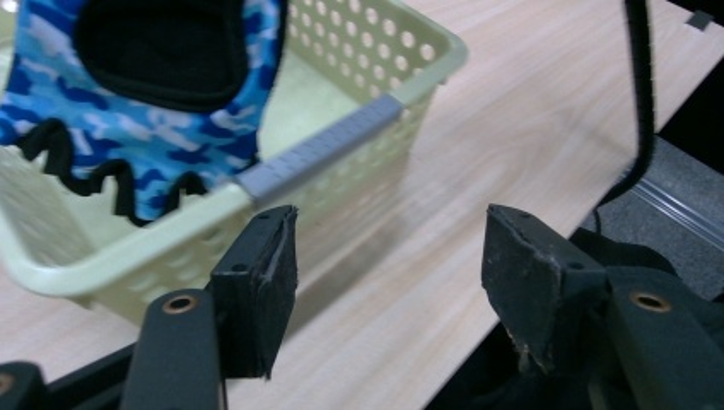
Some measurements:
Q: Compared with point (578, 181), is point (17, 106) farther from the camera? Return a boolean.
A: false
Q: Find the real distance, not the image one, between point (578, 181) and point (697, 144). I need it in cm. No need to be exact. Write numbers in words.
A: one hundred thirty-one centimetres
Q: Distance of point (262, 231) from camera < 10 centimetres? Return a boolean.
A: true
